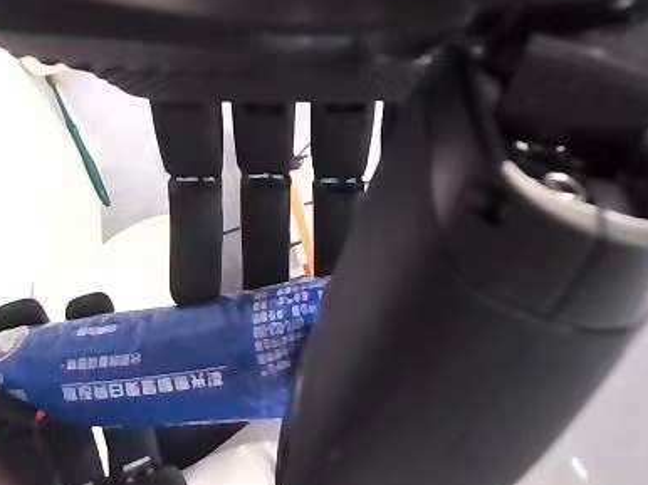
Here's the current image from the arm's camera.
Need the camera-distance difference: pixel (27, 415) minus pixel (187, 52). (in cm)
7.3 cm
What's the range from the camera to pixel (69, 408) (cm)?
12.8 cm
Kindly provide the distance between pixel (433, 442) and pixel (361, 388). (in cm)
1.2 cm
Now find how far pixel (118, 385) is from pixel (27, 415). (in cm)
3.0 cm
Please determine how far apart pixel (356, 417) and pixel (187, 52) are. (in cm)
5.5 cm
How much farther away does pixel (118, 385) sit than pixel (356, 417) (cm)?
4.5 cm
Quick one: depth of pixel (433, 442) (cm)?
7.1 cm
